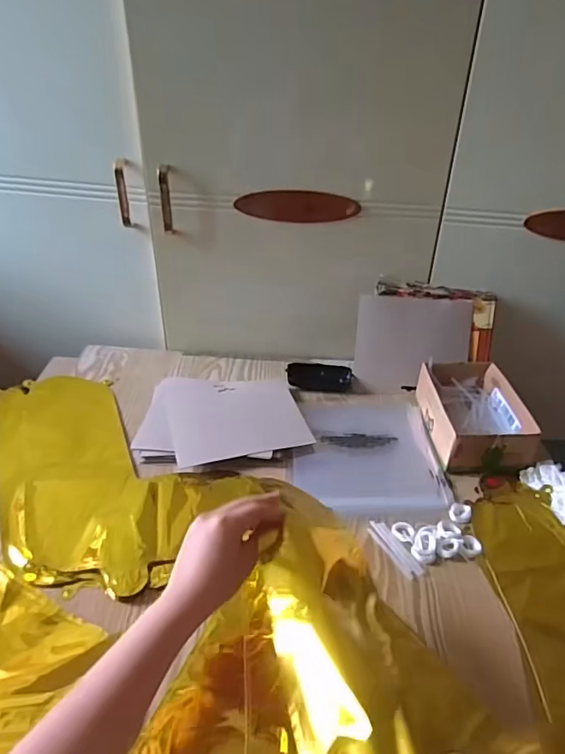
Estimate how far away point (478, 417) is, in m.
0.72
